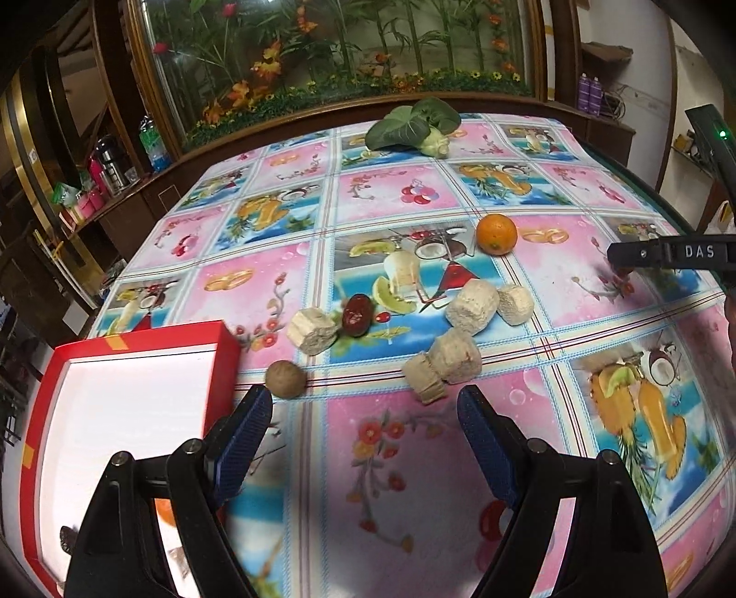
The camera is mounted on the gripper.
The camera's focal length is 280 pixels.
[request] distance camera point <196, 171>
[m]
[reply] 1.052
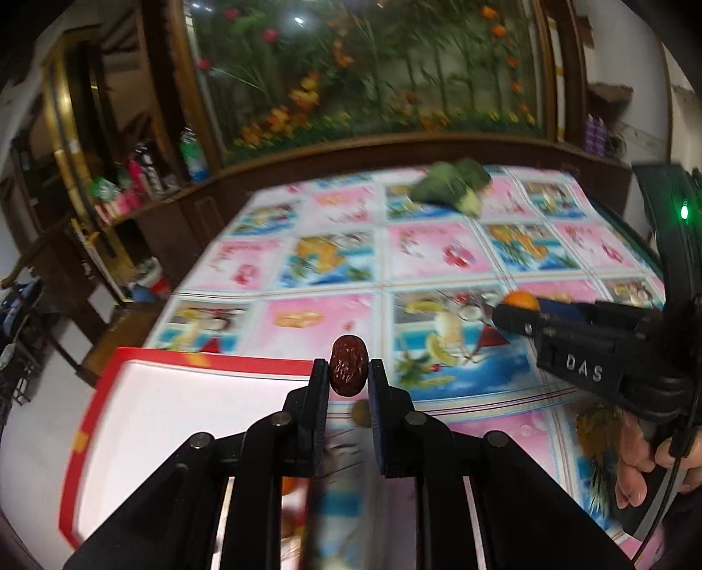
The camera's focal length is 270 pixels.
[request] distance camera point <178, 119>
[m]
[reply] 1.058
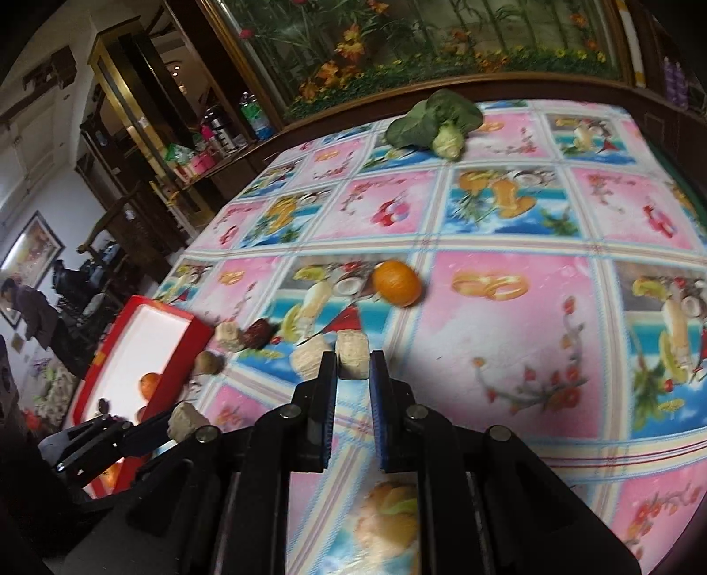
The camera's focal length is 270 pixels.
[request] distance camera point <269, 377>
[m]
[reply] 0.192
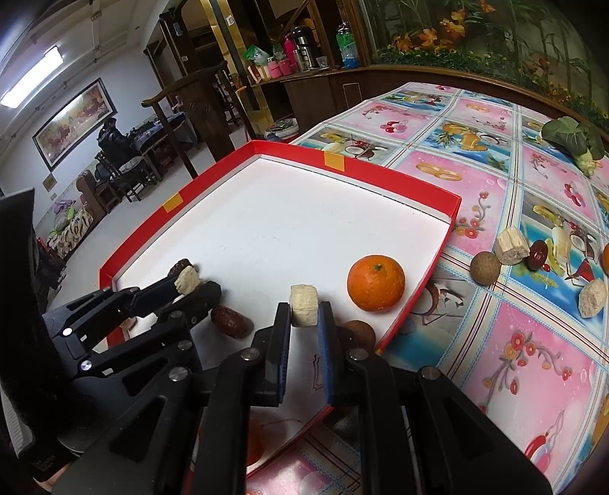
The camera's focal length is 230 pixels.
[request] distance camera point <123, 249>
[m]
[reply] 0.214
